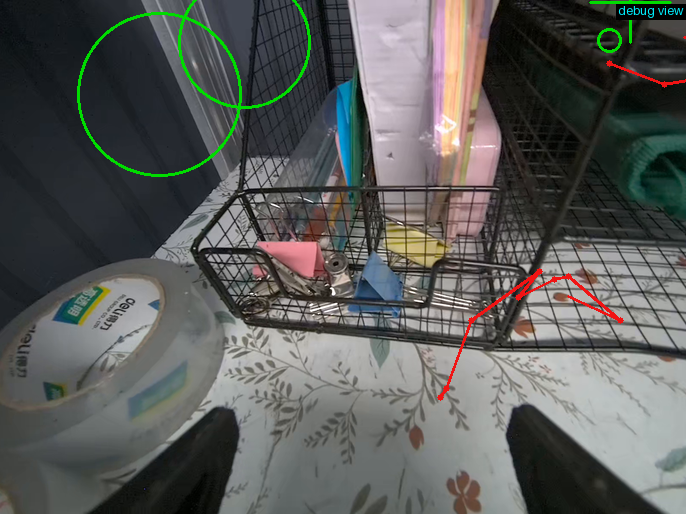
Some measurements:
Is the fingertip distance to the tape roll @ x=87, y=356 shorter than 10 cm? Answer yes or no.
no

